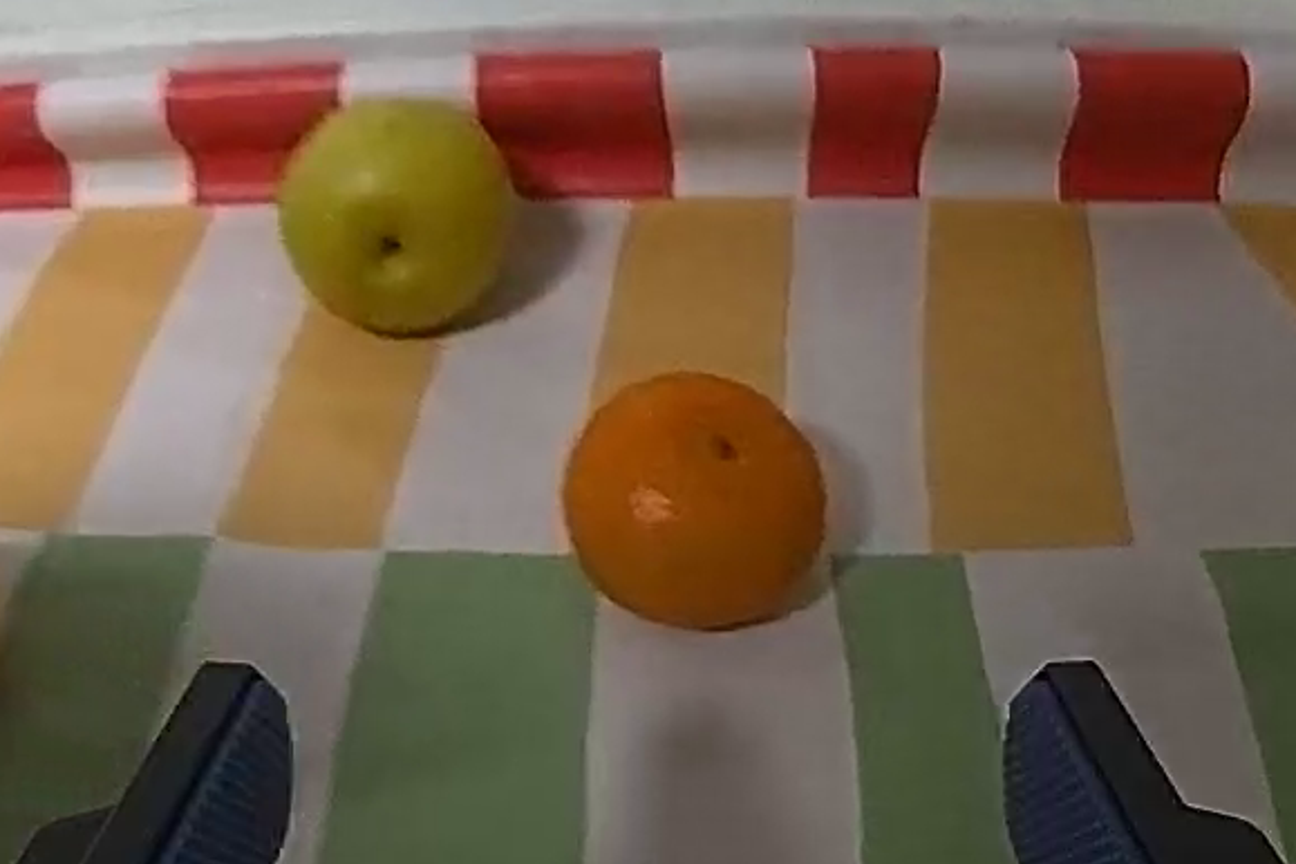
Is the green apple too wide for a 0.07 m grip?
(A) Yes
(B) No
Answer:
(B) No
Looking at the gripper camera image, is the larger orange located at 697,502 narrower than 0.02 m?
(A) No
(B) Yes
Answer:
(A) No
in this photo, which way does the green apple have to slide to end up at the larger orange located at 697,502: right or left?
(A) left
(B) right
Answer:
(B) right
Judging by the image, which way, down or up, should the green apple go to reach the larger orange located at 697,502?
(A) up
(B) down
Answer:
(B) down
